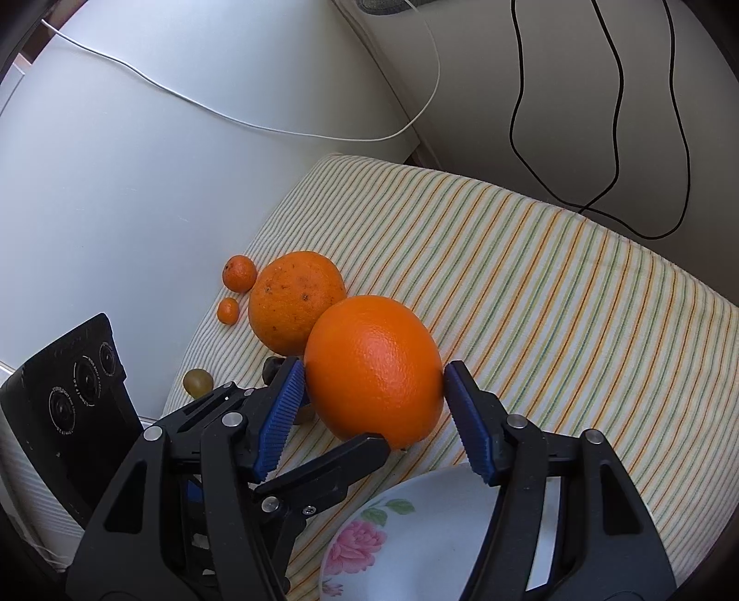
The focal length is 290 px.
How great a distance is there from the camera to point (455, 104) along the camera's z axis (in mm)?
283

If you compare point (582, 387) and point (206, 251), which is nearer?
point (582, 387)

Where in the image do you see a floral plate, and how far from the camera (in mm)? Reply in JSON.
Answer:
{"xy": [416, 532], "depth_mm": 96}

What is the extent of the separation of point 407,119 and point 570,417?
44.5 centimetres

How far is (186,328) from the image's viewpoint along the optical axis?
0.30 metres

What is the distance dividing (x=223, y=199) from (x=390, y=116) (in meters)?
0.27

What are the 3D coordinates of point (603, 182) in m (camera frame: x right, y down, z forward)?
(0.254, -0.120, 0.218)

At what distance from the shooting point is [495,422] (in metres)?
0.07

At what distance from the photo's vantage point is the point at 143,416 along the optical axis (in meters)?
0.28

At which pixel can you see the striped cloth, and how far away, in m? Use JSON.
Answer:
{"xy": [554, 287], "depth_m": 0.134}

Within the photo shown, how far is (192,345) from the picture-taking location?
0.29 meters

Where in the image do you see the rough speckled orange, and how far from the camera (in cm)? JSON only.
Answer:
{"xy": [296, 301], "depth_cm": 16.3}

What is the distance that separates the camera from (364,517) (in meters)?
0.10

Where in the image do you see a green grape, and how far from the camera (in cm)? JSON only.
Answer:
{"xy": [199, 382], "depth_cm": 23.3}

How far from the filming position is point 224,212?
28.3 cm

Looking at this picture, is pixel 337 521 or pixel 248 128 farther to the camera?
pixel 248 128

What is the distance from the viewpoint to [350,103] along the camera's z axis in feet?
1.05

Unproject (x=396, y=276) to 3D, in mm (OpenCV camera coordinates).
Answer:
(16, -11, 190)

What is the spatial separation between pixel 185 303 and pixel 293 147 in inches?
9.01

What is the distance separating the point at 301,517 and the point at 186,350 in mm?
309

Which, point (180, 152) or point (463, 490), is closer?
point (463, 490)
